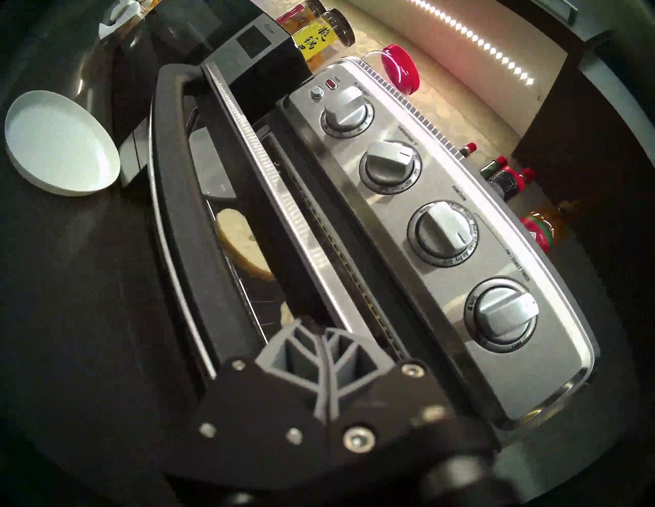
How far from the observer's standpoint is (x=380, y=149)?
0.611 feet

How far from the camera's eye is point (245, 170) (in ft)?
0.513

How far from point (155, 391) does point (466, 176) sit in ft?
1.112

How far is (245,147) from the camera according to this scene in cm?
15.9

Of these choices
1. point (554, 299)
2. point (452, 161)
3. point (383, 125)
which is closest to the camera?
point (554, 299)

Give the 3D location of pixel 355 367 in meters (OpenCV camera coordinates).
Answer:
(0.012, 0.043, 0.088)

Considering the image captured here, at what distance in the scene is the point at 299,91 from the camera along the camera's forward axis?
0.827 ft

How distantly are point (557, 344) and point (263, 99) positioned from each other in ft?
1.199

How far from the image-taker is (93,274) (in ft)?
0.718

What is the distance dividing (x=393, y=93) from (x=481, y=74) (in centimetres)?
43.6

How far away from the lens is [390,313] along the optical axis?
0.197m

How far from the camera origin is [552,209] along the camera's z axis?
334 mm

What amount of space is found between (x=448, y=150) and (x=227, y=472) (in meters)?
0.234

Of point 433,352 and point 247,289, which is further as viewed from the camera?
point 247,289

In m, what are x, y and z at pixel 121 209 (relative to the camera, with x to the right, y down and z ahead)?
(-0.267, -0.051, 0.296)

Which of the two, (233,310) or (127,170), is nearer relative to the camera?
(233,310)

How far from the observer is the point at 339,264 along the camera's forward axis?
22.2 cm

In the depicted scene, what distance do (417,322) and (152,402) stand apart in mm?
250

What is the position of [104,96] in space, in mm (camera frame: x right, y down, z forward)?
(-416, -289, 373)

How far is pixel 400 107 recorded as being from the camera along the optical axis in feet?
0.712

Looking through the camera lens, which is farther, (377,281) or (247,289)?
(247,289)

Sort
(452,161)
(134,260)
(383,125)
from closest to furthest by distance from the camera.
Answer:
(452,161) → (383,125) → (134,260)

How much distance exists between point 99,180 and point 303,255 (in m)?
0.320
